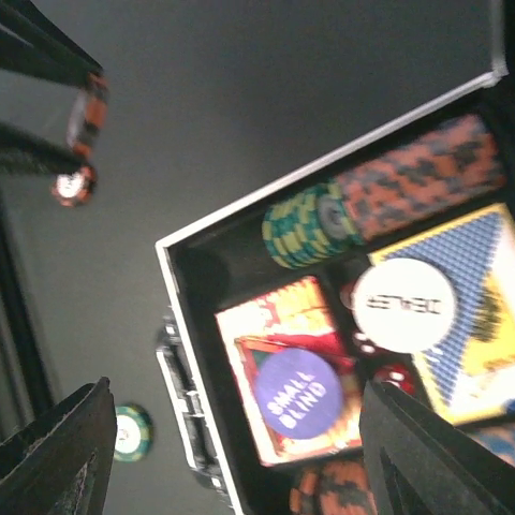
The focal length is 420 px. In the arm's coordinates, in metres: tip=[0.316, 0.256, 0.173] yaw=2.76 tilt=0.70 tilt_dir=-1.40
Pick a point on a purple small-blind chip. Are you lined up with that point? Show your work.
Purple small-blind chip: pixel (303, 392)
Spot straight below the gripper: (344, 351)
Error right in the picture ≈ -0.020 m
Error up in the picture ≈ -0.021 m
Picture right, in the arm's axes = (cos(yaw), sin(yaw)) = (cos(2.76), sin(2.76)) = (-0.928, 0.372)
Picture up, in the arm's axes = (-sin(yaw), cos(yaw)) = (-0.372, -0.928)
Move = error right × picture right + error up × picture up = -0.020 × (-0.928, 0.372) + (-0.021) × (-0.372, -0.928) = (0.026, 0.012) m
Goal = tip + move = (0.316, 0.256) + (0.026, 0.012) = (0.342, 0.268) m
Length of the move = √(0.026² + 0.012²) = 0.029 m
Lined up (within 0.02 m)? 0.029 ≥ 0.02, so no
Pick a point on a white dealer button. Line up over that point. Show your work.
White dealer button: pixel (405, 304)
Spot straight below the gripper: (344, 351)
Error right in the picture ≈ 0.031 m
Error up in the picture ≈ 0.024 m
Picture right, in the arm's axes = (cos(yaw), sin(yaw)) = (cos(2.76), sin(2.76)) = (-0.928, 0.372)
Picture up, in the arm's axes = (-sin(yaw), cos(yaw)) = (-0.372, -0.928)
Move = error right × picture right + error up × picture up = 0.031 × (-0.928, 0.372) + 0.024 × (-0.372, -0.928) = (-0.038, -0.011) m
Goal = tip + move = (0.316, 0.256) + (-0.038, -0.011) = (0.278, 0.245) m
Length of the move = √((-0.038)² + (-0.011)²) = 0.040 m
Lined up to begin with (within 0.02 m)? 0.040 ≥ 0.02, so no
